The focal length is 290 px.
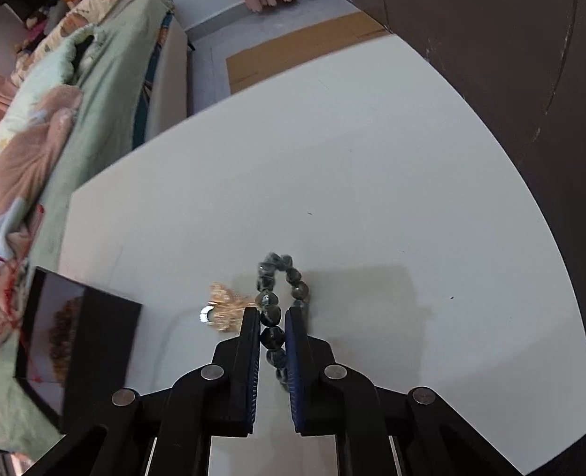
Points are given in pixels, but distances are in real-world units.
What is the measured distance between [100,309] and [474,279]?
0.239m

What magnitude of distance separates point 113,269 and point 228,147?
0.502 ft

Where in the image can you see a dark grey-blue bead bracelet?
(283, 265)

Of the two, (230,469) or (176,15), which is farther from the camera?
(176,15)

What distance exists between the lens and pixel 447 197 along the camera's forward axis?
0.159 meters

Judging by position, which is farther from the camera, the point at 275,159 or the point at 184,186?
the point at 184,186

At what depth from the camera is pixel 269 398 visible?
149mm

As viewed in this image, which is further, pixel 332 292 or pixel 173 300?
pixel 173 300

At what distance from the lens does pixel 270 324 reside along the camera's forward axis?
5.01 inches

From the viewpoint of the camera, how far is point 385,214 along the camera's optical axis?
17.0 centimetres

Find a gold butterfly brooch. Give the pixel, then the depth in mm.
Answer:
[224,307], 177 mm

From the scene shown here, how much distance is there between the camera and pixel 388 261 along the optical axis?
15.9 centimetres

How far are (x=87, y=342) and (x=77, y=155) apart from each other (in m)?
0.380

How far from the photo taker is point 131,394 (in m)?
0.061

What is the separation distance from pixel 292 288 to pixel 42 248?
1.254 ft

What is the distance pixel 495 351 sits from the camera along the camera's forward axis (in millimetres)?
118

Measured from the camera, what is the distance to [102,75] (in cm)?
49.9

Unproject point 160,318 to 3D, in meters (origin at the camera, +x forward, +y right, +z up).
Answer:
(0.193, -0.098, -0.060)

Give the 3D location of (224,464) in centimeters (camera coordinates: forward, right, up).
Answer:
(13.7, -4.0, -14.2)
